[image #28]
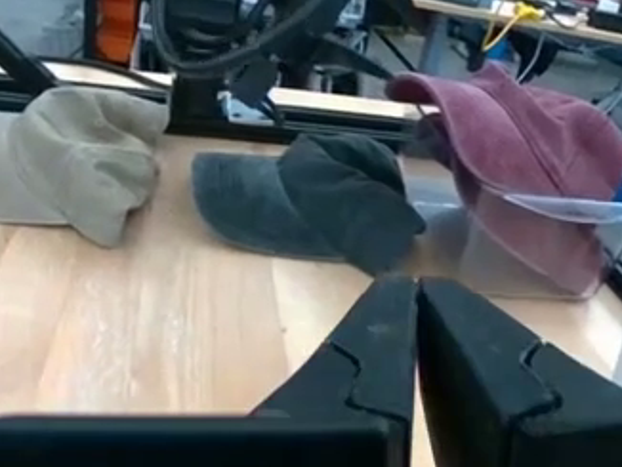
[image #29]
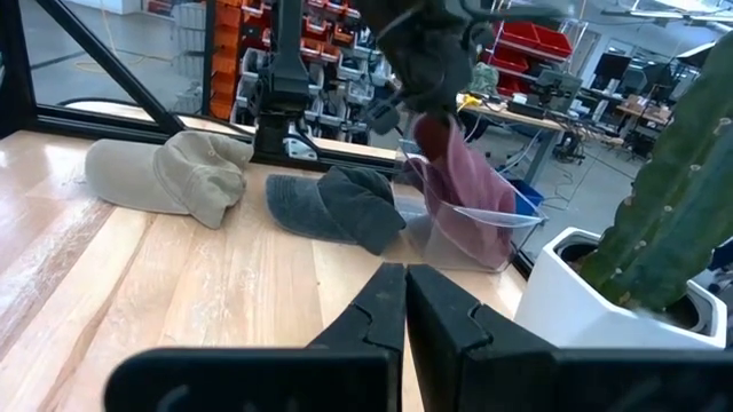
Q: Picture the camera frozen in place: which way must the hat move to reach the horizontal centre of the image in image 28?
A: Right
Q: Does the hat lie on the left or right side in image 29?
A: Left
